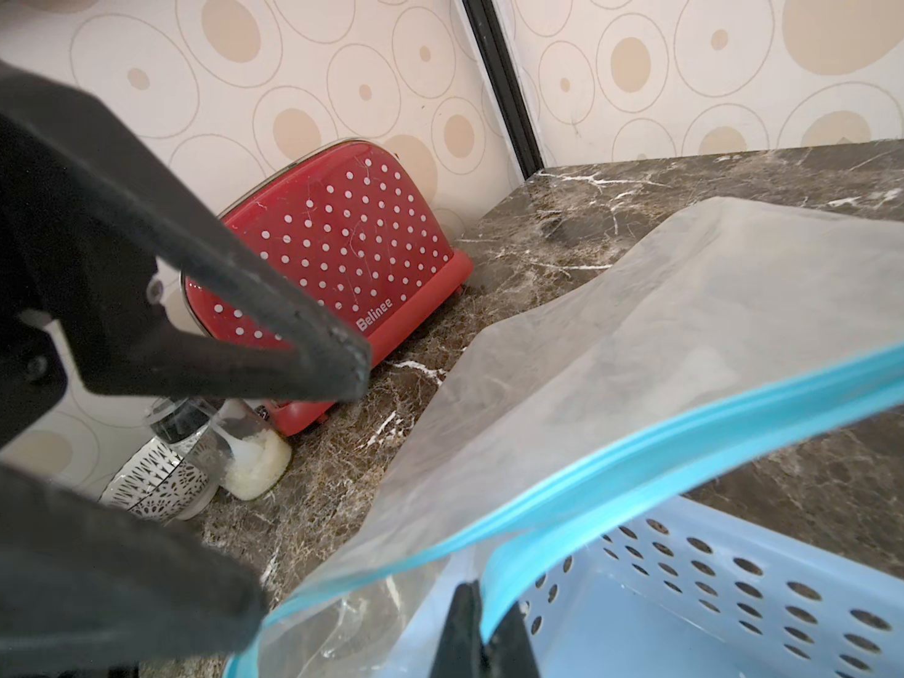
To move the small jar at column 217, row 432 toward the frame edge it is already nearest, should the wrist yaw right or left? Right.
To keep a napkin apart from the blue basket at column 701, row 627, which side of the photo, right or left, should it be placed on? Left.
